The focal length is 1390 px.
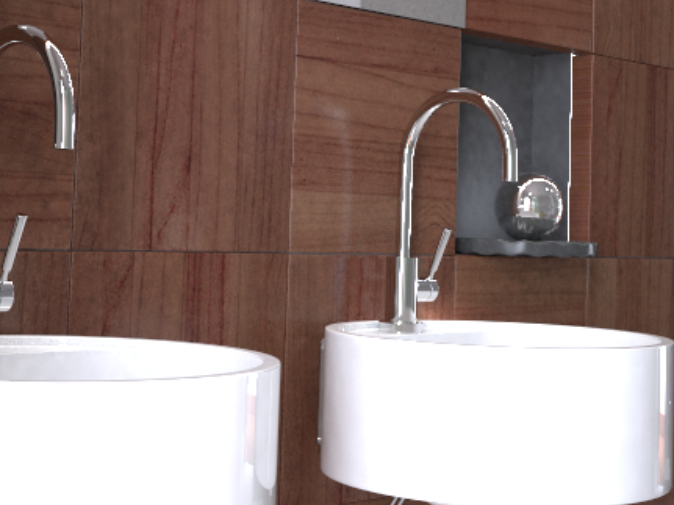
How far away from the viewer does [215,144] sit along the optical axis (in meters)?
1.63

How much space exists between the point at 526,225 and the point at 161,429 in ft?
3.36

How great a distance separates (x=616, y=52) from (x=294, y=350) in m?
0.82

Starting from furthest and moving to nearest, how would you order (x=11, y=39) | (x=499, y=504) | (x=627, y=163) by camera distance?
(x=627, y=163), (x=499, y=504), (x=11, y=39)

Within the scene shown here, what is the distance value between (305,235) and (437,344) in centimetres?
31

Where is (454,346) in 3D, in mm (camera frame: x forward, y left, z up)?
(1482, -124, -98)

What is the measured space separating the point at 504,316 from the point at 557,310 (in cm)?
13

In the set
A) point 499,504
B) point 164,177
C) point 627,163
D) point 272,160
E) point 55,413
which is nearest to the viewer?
point 55,413

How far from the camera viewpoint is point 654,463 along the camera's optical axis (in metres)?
1.55

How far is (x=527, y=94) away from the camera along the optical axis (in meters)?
2.23

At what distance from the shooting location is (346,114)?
5.83 ft

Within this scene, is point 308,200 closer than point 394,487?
No

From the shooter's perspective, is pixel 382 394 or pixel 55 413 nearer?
pixel 55 413

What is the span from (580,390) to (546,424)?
52 mm

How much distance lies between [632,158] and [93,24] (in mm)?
1054

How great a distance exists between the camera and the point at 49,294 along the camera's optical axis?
58.1 inches

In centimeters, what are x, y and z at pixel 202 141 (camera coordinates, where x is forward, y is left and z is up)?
(161, 16, 13)

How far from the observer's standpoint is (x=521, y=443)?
4.83 feet

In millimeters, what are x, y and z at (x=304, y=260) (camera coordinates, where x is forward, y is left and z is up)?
(1732, 41, -9)

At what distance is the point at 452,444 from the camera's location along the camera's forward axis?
1.48m

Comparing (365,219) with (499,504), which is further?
(365,219)

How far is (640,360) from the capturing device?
1523 millimetres

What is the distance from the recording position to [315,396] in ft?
5.76
